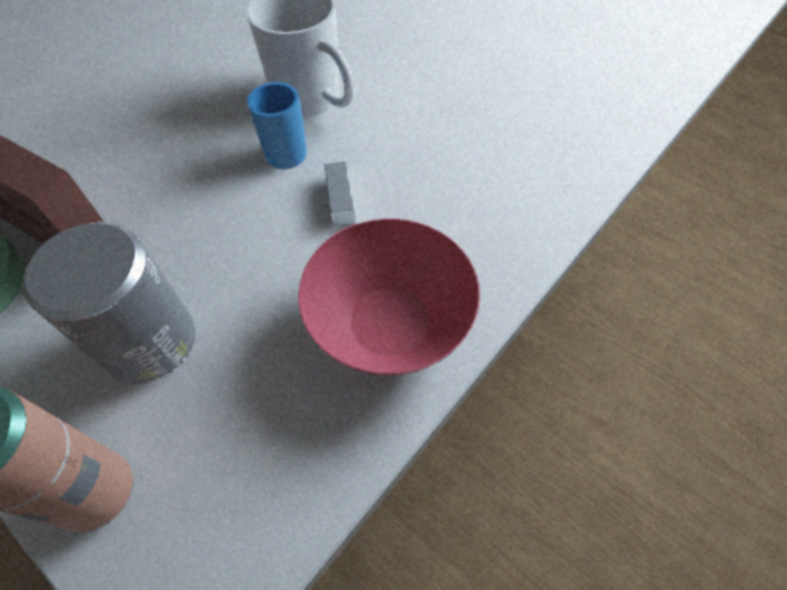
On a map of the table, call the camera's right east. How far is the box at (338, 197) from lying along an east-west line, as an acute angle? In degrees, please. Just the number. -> 80
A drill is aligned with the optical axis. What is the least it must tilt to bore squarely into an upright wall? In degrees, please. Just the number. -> 59
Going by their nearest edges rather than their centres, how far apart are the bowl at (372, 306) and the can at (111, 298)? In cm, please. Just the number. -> 9
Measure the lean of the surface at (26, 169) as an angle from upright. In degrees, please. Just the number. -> 90
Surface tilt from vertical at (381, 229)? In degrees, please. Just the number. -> 20
